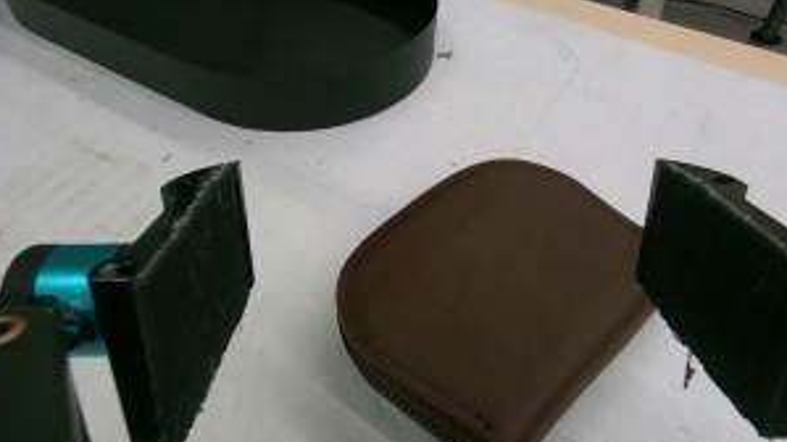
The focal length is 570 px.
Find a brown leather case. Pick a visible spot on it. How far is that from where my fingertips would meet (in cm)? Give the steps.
Where the fingertips would meet: at (444, 261), depth ≈ 11.2 cm
Brown leather case: at (496, 306), depth ≈ 17.7 cm
Ahead = object depth − fingertip depth = 17.7 − 11.2 = 6.5 cm
Right of the fingertips ≈ 2.1 cm
Down from the fingertips ≈ 1.8 cm
Distance = √(ahead² + right² + down²) = √(6.5² + 2.1² + 1.8²) = 7.1 cm
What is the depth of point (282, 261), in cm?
22.4
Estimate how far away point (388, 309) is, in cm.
17.7
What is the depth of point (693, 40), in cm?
35.5
